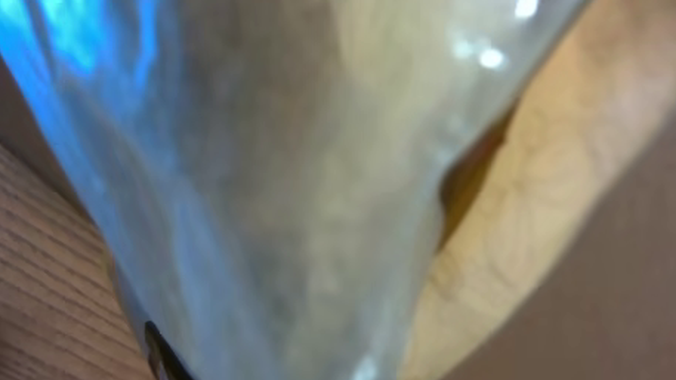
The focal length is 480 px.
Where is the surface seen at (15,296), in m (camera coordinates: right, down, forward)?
(-0.142, 0.047, 0.201)

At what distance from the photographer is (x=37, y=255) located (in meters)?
0.216

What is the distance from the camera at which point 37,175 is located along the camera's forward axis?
0.745ft

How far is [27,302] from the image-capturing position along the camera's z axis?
205 millimetres

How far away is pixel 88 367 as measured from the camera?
22.6 cm

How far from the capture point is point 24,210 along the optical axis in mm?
215

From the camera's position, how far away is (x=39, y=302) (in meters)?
0.211

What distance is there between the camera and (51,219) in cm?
22.8

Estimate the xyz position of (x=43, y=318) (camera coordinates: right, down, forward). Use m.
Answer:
(-0.135, 0.059, 0.211)

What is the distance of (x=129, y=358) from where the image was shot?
251 mm

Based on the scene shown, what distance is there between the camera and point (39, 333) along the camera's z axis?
20.7 cm

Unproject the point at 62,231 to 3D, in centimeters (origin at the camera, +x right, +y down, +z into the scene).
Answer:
(-14.0, 2.1, 23.2)
